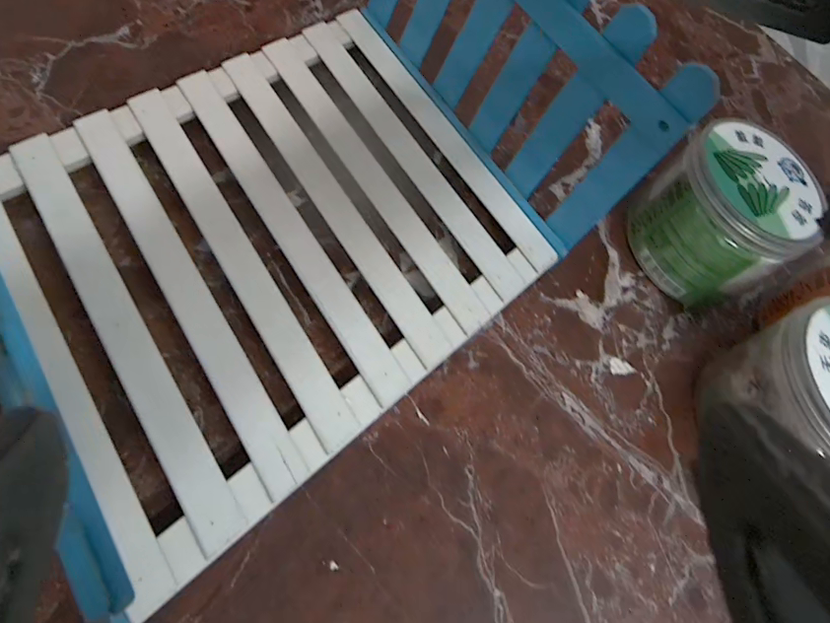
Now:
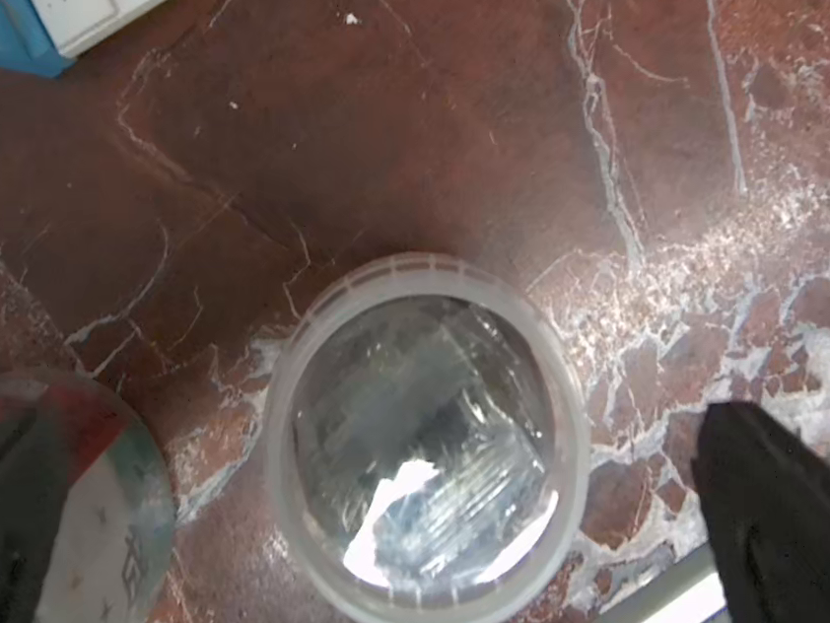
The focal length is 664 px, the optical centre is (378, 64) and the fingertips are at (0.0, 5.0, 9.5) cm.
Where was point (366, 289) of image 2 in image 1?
out of view
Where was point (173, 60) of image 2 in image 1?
[203, 622]
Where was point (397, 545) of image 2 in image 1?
out of view
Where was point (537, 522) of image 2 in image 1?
out of view
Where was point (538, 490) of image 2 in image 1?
out of view
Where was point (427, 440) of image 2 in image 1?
out of view
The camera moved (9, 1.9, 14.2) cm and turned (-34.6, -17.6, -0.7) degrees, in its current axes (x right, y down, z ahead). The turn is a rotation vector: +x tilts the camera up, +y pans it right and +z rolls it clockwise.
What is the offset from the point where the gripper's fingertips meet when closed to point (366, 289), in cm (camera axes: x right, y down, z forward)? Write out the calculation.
In image 1: out of view, so can't triangulate
Depth by eye ≈ 14.0 cm
Right of the camera ≈ -0.3 cm
Down from the camera ≈ 4.4 cm
Offset = (right, down, depth) - fingertips = (-0.3, 4.4, 14.0) - (0.0, 5.0, 9.5) = (-0.3, -0.6, 4.5) cm
Is that point where the fingertips would close? no
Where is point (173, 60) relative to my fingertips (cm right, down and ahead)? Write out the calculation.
In image 1: (203, 622)
Lens distortion: small
Corrected for the turn = (203, 622) rotated by (34.6, 17.6, 0.7) degrees = (429, 119)
Parallax in x = 429 - 173 = 256 px
Pixels from centre = 429 - 378 = 51 px
Depth = (focal length * move right - pixels from centre * move ahead) / parallax = (664 * 9 - 51 * 14.2) / 256 = (5976 - 724.2) / 256 = 5251.8 / 256 = 20.5 cm
Right of the camera = (x - centre x) * depth / focal length = (173 - 378) * 20.5 / 664 = -6.3 cm
Down from the camera = (y - centre y) * depth / focal length = (60 - 64) * 20.5 / 664 = -0.1 cm
Offset = (right, down, depth) - fingertips = (-6.3, -0.1, 20.5) - (0.0, 5.0, 9.5) = (-6.3, -5.1, 11.0) cm
Is that point where the fingertips would close? no
